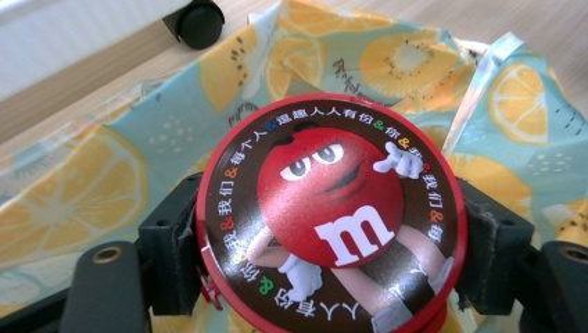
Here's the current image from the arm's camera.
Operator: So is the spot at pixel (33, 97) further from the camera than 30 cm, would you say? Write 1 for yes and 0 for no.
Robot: 0
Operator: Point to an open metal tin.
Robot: This image doesn't seem to have an open metal tin in it.
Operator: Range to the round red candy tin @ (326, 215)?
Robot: 6.7 cm
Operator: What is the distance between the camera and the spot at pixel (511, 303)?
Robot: 6.7 cm
